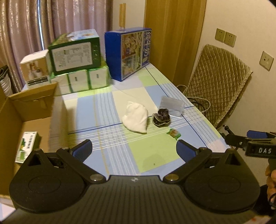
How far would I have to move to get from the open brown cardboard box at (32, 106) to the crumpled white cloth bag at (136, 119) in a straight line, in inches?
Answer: Just about 14.4 in.
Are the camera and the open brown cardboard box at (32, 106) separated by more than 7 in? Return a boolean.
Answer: true
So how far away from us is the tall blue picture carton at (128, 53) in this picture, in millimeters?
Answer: About 550 mm from the camera.
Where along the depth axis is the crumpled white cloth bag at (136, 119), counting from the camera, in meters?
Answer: Roughly 0.382 m.
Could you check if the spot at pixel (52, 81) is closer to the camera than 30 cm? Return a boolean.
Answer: false
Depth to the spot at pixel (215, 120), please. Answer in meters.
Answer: About 0.796 m.
